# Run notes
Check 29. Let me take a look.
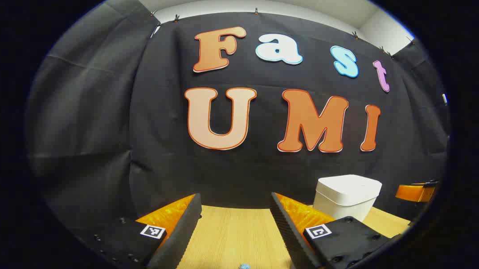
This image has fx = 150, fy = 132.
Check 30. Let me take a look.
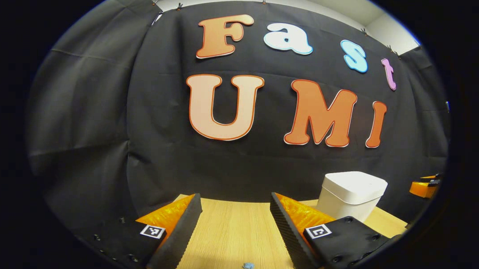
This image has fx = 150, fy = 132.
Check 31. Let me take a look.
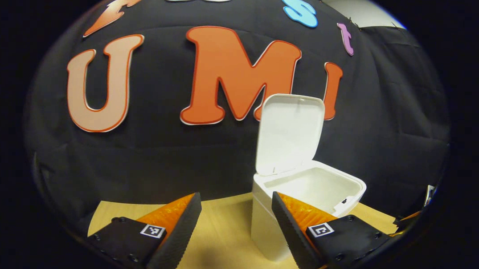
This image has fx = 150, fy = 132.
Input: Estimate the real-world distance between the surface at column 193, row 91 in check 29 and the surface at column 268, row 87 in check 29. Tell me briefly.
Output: Close to 34.9 cm.
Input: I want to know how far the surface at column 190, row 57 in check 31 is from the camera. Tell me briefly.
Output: About 28.9 cm from the camera.
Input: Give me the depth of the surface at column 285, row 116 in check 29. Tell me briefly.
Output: I'd estimate 60.0 cm.
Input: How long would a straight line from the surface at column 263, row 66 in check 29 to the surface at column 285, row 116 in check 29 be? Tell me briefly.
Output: About 30.1 cm apart.
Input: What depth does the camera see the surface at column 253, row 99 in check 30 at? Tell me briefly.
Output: Its depth is about 56.3 cm.
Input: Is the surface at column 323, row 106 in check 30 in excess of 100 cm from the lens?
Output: no
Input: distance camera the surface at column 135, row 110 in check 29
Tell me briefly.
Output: The depth is 53.5 cm.
